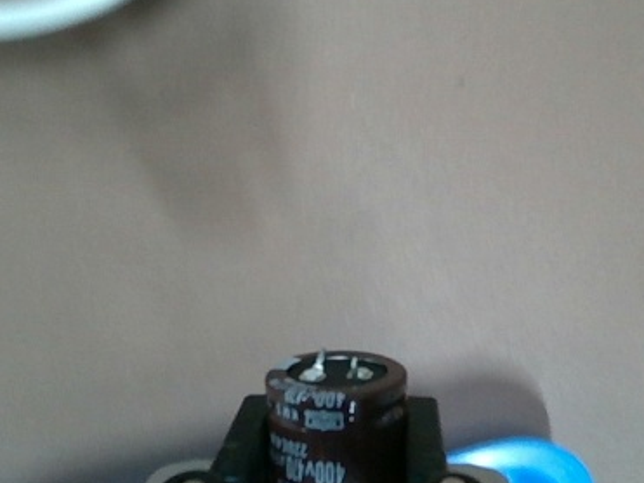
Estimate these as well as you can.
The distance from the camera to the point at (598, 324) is 275 mm.
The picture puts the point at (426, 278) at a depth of 260 mm.
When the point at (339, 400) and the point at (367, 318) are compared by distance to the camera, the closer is the point at (339, 400).
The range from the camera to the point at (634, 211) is 259 mm.
